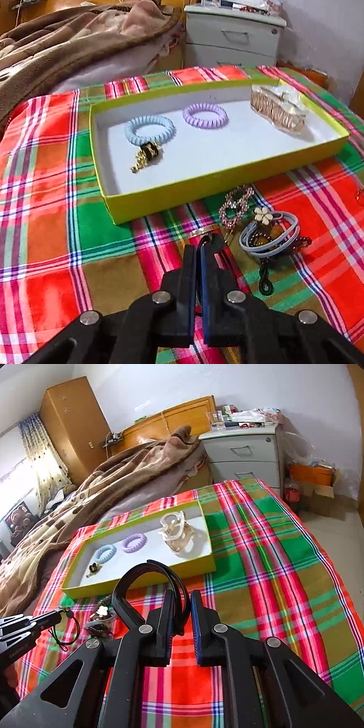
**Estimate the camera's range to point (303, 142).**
Looks like 257 millimetres.

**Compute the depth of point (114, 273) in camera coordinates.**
Roughly 151 millimetres.

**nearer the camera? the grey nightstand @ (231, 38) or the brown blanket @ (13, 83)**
Looks like the brown blanket.

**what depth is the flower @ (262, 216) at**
Roughly 172 millimetres.

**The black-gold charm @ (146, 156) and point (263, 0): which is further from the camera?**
I think point (263, 0).

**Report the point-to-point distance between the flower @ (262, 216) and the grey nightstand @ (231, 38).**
Roughly 868 millimetres in a straight line.

